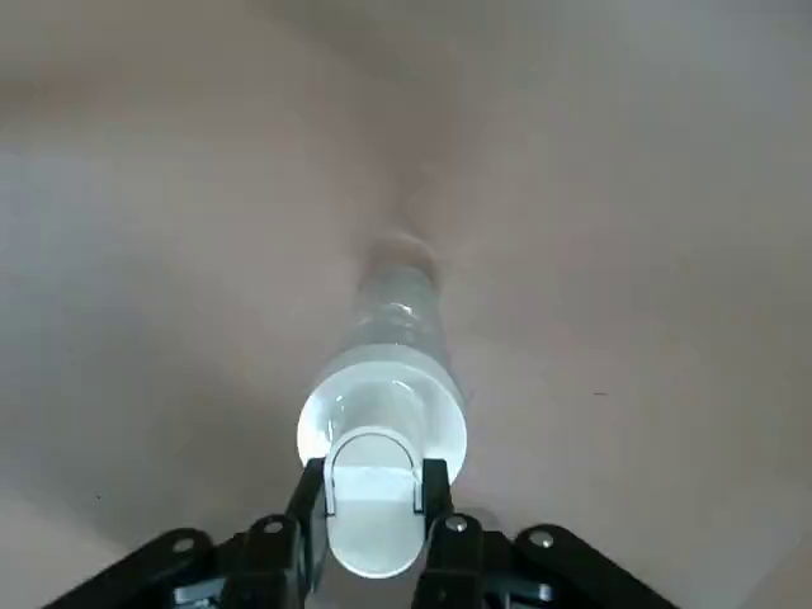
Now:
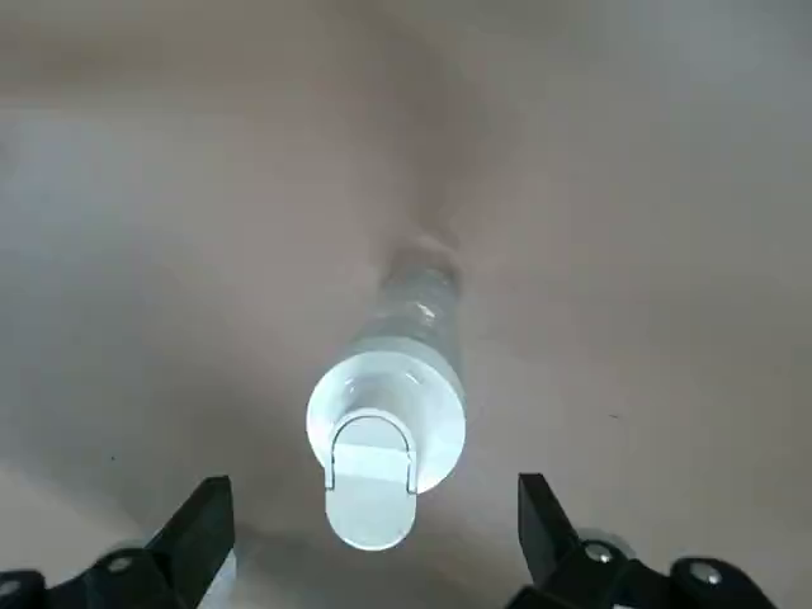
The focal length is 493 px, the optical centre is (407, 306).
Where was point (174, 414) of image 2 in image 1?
[166, 439]
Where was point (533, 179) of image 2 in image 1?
[502, 165]
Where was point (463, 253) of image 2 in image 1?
[440, 246]
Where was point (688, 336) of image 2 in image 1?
[675, 308]
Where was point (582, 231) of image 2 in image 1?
[557, 212]
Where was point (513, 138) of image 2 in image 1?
[477, 126]
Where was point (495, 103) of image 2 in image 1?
[455, 92]
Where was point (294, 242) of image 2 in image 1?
[268, 253]
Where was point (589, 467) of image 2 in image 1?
[590, 450]
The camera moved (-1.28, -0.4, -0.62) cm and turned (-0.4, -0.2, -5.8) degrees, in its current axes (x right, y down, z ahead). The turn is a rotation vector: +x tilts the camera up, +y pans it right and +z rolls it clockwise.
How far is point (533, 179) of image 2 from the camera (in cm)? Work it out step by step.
Match in image 1: (502, 165)
Lens distortion: small
With the camera's turn undone = (502, 165) rotated by (0.4, 0.2, 5.8) degrees = (518, 172)
Shift in x = 518 - 533 = -15 px
Pixels from centre = 518 - 407 = 111 px
Depth = (focal length * move right - pixels from centre * move ahead) / shift = (493 * (-1.28) - 111 * (-0.62)) / (-15) = (-631.04 - (-68.82)) / (-15) = -562.22 / (-15) = 37.5 cm
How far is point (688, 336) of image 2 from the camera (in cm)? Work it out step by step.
Match in image 1: (675, 308)
Lens distortion: small
With the camera's turn undone = (675, 308) rotated by (0.4, 0.2, 5.8) degrees = (676, 332)
Shift in x = 676 - 688 = -12 px
Pixels from centre = 676 - 407 = 269 px
Depth = (focal length * move right - pixels from centre * move ahead) / shift = (493 * (-1.28) - 269 * (-0.62)) / (-12) = (-631.04 - (-166.78)) / (-12) = -464.26 / (-12) = 38.7 cm
